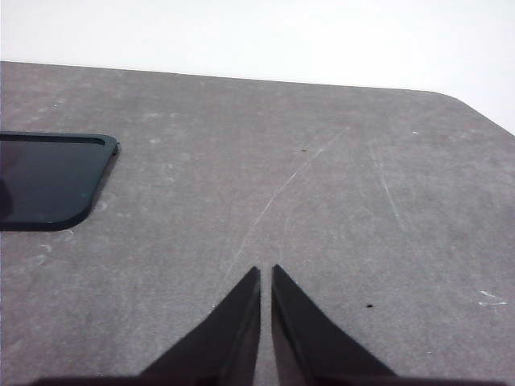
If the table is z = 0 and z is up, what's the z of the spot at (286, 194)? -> 0.000 m.
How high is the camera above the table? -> 0.208 m.
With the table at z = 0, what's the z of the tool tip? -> 0.116 m.
